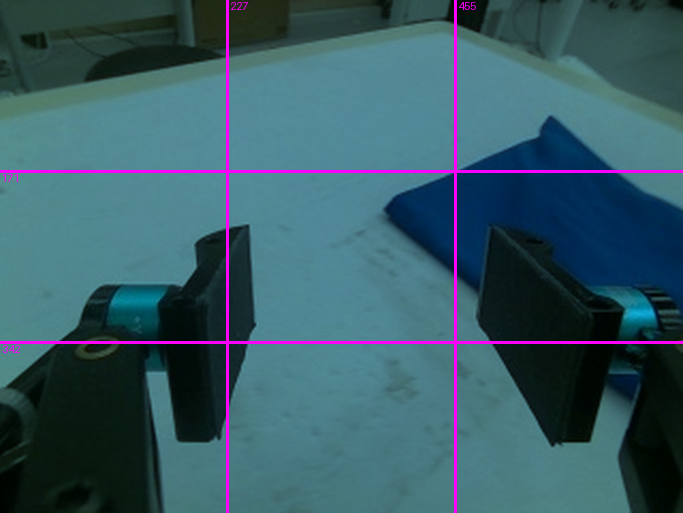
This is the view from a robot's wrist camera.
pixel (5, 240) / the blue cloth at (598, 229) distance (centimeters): 35
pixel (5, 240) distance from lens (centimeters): 24
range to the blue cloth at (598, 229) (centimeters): 30
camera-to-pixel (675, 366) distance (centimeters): 7
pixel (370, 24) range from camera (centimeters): 273
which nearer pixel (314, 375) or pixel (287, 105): pixel (314, 375)
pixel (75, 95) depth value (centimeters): 38
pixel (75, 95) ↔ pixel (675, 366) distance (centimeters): 44
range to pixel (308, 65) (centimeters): 48
